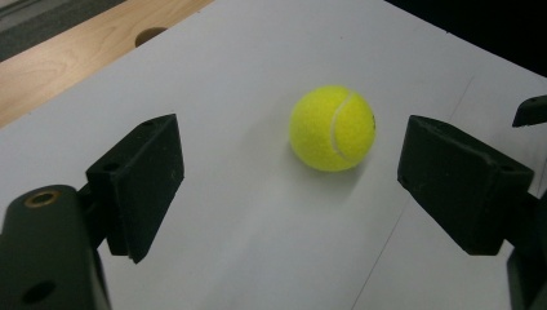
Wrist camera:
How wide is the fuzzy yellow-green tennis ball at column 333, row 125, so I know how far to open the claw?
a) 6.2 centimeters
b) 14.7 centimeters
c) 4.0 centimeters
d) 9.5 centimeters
a
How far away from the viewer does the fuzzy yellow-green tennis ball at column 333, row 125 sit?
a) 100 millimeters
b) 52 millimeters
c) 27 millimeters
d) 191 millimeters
d
